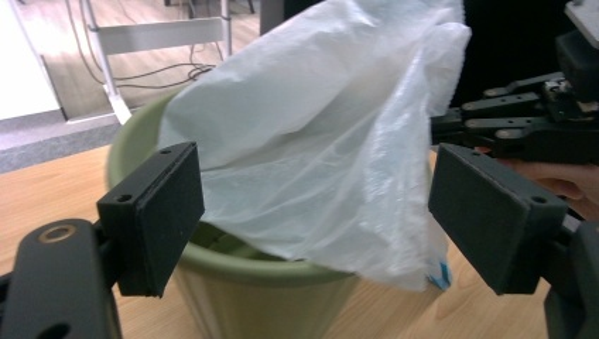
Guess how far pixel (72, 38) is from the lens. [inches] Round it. Depth: 92 in.
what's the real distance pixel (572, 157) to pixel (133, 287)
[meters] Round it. Roughly 0.26 m.
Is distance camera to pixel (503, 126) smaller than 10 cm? No
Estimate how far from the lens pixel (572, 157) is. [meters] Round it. 0.20 m or so.
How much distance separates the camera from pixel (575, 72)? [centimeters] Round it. About 18 cm from the camera.
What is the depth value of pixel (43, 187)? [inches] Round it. It's about 16 in away.
